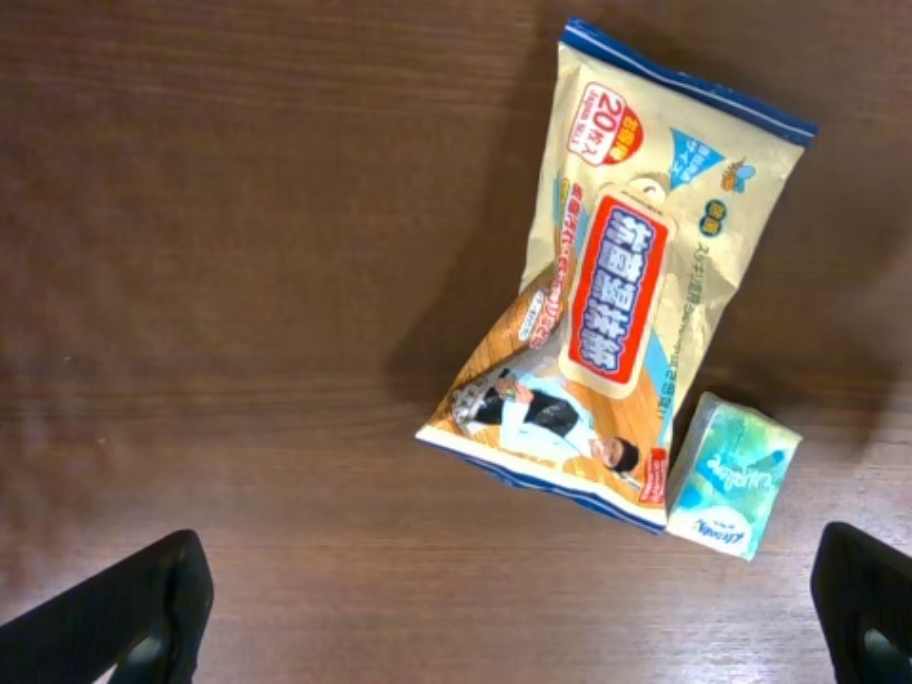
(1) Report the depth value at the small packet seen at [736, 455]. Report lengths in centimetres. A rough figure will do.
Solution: Its depth is about 32 cm.
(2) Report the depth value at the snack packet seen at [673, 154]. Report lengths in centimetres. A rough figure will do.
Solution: Its depth is about 30 cm.
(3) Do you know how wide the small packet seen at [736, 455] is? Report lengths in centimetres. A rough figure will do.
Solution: About 5 cm.
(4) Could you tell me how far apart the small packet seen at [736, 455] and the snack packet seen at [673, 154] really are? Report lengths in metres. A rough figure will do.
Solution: Around 0.16 m, point to point.
